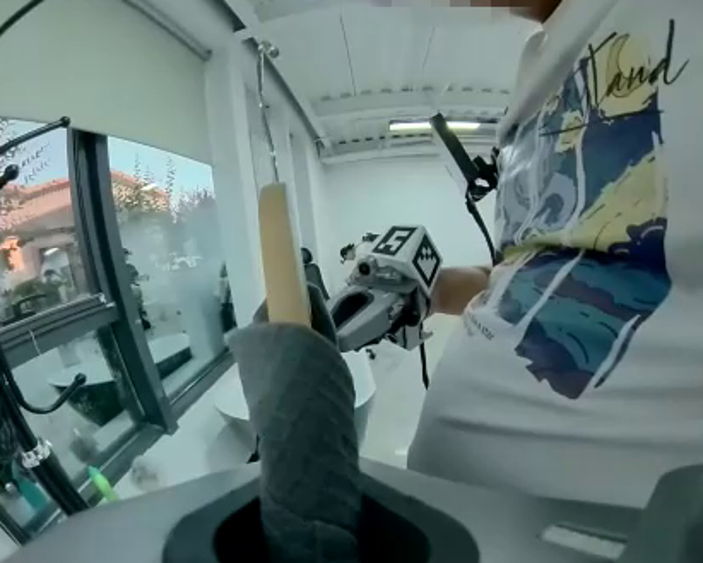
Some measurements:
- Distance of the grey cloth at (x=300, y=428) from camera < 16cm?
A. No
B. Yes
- B.
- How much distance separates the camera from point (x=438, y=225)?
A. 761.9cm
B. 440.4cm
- B.
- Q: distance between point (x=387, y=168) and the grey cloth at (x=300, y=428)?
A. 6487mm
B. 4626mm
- B.
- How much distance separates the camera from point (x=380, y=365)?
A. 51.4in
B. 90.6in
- B.
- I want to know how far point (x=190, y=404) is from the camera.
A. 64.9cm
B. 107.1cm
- B.
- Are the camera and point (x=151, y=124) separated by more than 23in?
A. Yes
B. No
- A.
